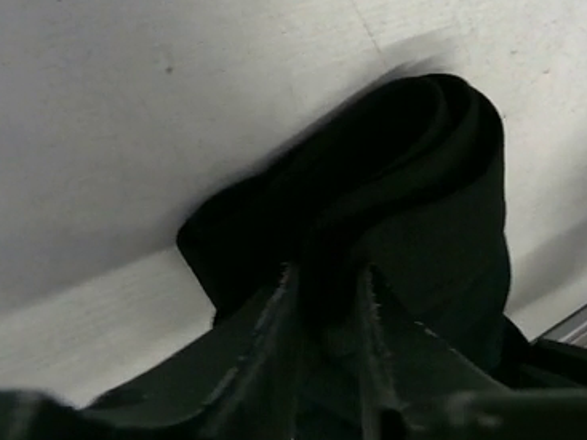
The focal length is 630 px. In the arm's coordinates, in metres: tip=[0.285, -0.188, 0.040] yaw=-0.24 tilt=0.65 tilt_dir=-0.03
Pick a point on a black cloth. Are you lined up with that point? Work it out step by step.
Black cloth: at (391, 188)
Spot straight below the gripper: (321, 262)
Error right in the picture ≈ 0.022 m
Error up in the picture ≈ 0.012 m
Picture right, in the arm's axes = (cos(yaw), sin(yaw)) = (cos(-0.24), sin(-0.24)) = (0.971, -0.238)
Picture up, in the arm's axes = (-sin(yaw), cos(yaw)) = (0.238, 0.971)
Move = error right * picture right + error up * picture up = 0.022 * (0.971, -0.238) + 0.012 * (0.238, 0.971) = (0.024, 0.006) m
Goal = tip + move = (0.285, -0.188) + (0.024, 0.006) = (0.309, -0.182) m
Length of the move = sqrt(0.024^2 + 0.006^2) = 0.025 m
Lined up (within 0.02 m)? 0.025 >= 0.02, so no
